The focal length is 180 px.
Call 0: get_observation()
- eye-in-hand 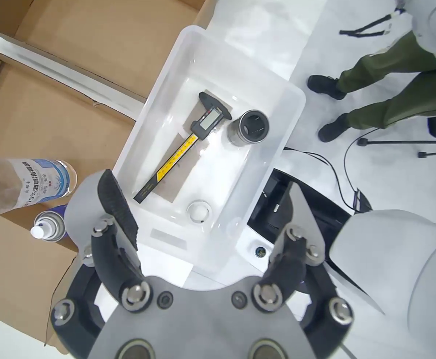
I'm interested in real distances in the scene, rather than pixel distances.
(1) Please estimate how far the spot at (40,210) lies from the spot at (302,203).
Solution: 393 mm
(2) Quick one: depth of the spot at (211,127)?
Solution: 311 mm
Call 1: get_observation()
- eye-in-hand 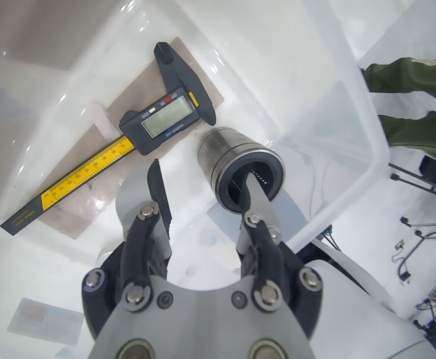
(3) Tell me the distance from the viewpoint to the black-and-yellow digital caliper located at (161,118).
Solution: 136 mm
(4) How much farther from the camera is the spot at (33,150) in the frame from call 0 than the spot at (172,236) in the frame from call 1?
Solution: 62 mm
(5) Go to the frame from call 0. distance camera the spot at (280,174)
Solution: 821 mm
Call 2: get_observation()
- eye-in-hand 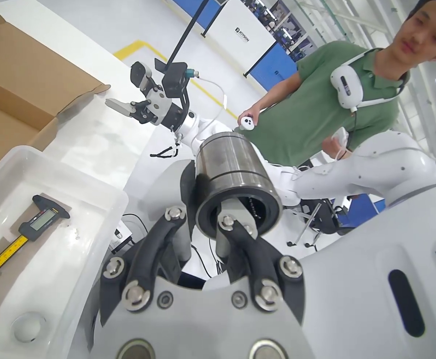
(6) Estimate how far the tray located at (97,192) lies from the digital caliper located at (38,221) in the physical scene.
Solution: 108 mm
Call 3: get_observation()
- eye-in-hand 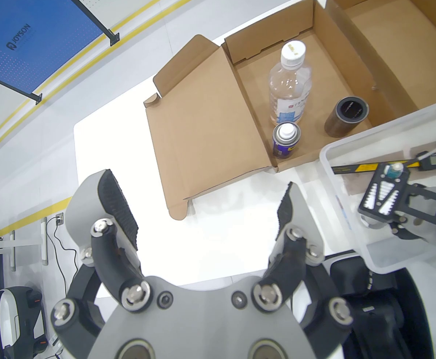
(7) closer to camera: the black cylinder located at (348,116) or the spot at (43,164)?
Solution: the black cylinder located at (348,116)
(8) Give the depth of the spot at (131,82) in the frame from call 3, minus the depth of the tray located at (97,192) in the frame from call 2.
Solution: 1281 mm
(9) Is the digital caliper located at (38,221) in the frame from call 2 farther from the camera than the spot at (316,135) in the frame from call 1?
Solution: yes
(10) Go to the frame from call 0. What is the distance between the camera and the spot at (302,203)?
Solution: 108 mm
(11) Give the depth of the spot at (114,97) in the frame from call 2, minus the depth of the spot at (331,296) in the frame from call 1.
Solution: 207 mm
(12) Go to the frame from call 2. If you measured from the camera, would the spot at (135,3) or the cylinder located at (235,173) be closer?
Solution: the cylinder located at (235,173)
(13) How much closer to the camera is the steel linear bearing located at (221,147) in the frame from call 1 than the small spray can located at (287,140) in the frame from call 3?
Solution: 164 mm
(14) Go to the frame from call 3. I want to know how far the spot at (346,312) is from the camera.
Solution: 68 mm
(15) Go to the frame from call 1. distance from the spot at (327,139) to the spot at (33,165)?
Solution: 254 mm
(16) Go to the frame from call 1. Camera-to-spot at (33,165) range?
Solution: 137 mm
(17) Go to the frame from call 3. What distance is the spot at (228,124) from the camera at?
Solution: 372 mm
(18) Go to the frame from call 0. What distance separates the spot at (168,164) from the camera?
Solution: 310 mm
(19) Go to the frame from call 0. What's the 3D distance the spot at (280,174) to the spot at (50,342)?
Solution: 895 mm
